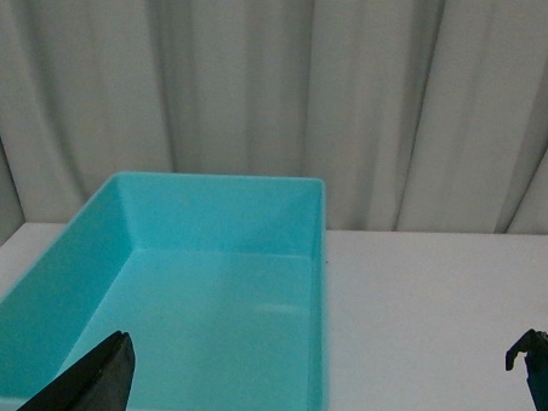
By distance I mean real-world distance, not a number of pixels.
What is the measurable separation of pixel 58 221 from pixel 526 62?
21.91 inches

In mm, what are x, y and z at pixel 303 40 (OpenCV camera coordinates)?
(29, -159, 479)

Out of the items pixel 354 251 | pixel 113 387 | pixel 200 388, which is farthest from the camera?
pixel 354 251

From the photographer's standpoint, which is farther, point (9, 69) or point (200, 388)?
point (9, 69)

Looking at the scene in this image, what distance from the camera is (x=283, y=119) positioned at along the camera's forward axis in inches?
20.32

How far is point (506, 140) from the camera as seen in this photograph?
516 millimetres

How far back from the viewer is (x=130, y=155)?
1.727ft

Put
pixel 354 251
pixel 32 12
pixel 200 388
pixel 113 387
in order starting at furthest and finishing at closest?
pixel 354 251 → pixel 32 12 → pixel 200 388 → pixel 113 387

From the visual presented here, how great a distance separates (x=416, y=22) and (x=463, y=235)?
0.298 m

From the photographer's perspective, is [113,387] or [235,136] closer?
[113,387]

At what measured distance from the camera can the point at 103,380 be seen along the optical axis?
8.3 centimetres

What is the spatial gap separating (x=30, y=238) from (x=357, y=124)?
0.429 metres

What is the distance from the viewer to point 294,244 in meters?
0.559

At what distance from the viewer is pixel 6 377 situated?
0.338 metres

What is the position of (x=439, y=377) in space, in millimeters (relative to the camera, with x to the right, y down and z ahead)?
(145, 151, 414)

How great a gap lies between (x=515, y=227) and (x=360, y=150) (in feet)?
0.755

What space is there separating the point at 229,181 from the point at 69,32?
0.218 metres

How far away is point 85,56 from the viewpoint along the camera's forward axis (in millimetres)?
506

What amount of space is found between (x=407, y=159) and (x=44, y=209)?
0.439m

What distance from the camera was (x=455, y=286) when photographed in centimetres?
53.9

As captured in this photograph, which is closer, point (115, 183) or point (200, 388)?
point (200, 388)

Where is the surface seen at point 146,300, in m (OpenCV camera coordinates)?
(-0.134, 0.099, 0.501)

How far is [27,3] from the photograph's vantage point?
1.551ft
